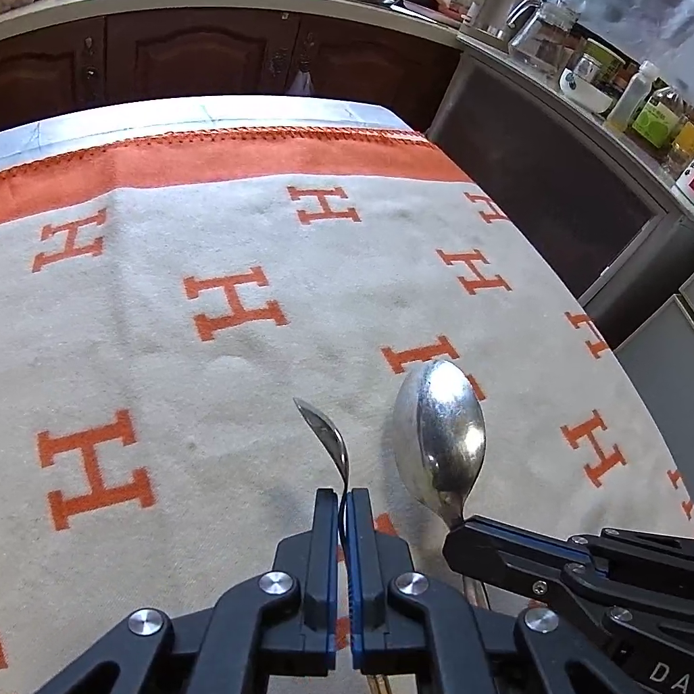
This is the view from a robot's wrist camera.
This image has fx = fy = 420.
1. Width of the large spoon near (437, 410) greater than 0.053 meters? Return a boolean.
false
2. In this picture, how far from the camera is the large spoon near (437, 410)? I need it in metres. Reply in plain English.
It's about 0.155 meters away.
